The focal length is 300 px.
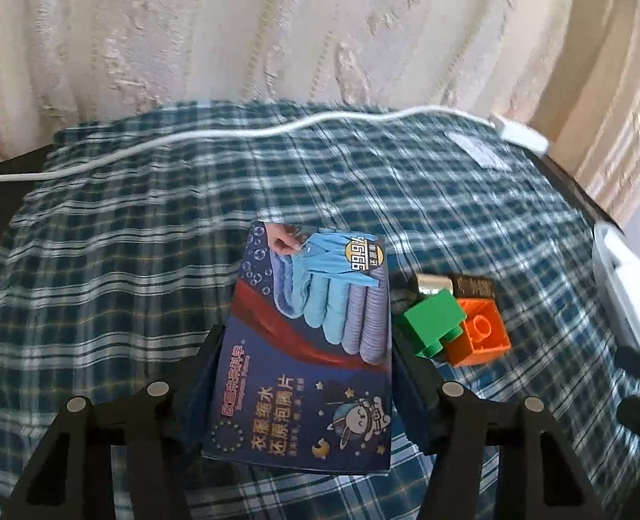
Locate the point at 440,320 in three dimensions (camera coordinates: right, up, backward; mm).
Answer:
(55, -28, -126)

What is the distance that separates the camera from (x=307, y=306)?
10.7 cm

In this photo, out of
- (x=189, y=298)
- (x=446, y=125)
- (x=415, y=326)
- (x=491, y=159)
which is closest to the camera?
(x=415, y=326)

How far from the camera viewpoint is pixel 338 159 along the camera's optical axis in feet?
0.812

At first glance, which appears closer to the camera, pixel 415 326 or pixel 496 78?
pixel 415 326

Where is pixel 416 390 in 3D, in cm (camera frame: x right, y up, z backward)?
(2.9, -3.9, -7.9)

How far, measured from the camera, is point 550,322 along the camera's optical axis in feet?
0.571

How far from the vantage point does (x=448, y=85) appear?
1.116 ft

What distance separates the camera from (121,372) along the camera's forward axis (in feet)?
0.340

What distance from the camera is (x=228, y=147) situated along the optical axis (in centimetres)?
23.3

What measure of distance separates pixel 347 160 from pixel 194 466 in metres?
0.243

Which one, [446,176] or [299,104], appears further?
[299,104]

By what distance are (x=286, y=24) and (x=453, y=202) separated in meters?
0.231

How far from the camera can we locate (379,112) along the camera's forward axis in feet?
1.124

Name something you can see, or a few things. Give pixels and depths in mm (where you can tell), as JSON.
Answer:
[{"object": "green brick", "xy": [433, 321], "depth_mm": 125}, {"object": "orange brick", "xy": [479, 338], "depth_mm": 133}, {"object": "white cable", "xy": [212, 134]}, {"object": "flat dark blue packet", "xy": [307, 346], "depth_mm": 98}, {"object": "small brown packet", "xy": [457, 285], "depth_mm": 157}]

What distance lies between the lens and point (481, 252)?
8.13 inches

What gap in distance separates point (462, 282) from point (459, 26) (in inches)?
13.10

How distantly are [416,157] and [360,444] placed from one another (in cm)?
27.2
